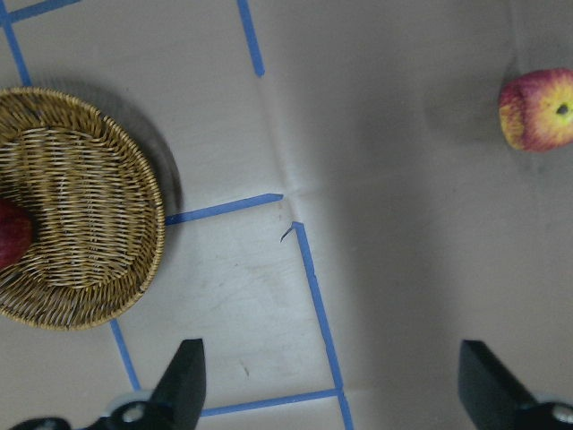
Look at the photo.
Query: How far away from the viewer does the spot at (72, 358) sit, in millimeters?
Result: 494 millimeters.
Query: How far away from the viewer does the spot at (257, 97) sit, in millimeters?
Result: 406 millimeters.
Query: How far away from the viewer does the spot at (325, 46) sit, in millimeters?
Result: 389 millimeters.
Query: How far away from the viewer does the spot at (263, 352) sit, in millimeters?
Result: 472 millimeters.
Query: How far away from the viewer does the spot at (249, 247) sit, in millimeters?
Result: 445 millimeters.
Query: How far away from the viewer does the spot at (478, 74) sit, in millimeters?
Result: 386 millimeters.
